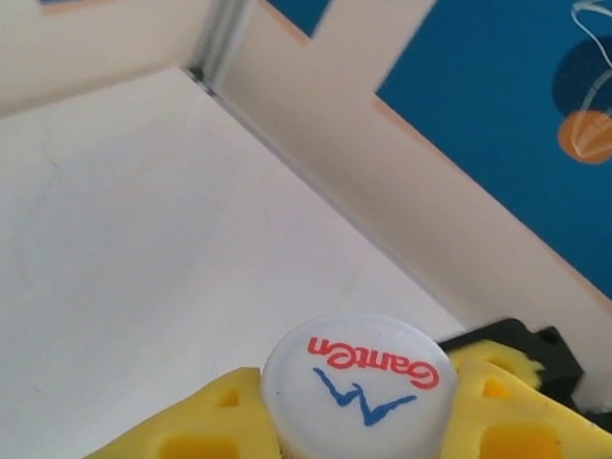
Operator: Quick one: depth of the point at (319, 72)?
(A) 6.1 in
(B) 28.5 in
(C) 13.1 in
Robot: (B) 28.5 in
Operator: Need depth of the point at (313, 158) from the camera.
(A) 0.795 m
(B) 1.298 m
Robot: (A) 0.795 m
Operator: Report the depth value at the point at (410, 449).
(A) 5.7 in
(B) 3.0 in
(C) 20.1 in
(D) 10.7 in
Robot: (B) 3.0 in
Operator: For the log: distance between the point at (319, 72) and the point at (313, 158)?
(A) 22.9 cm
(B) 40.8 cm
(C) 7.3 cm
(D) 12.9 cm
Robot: (D) 12.9 cm
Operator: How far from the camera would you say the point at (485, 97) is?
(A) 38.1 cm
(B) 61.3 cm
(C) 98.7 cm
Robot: (B) 61.3 cm
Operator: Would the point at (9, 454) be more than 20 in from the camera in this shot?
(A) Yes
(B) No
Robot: (B) No
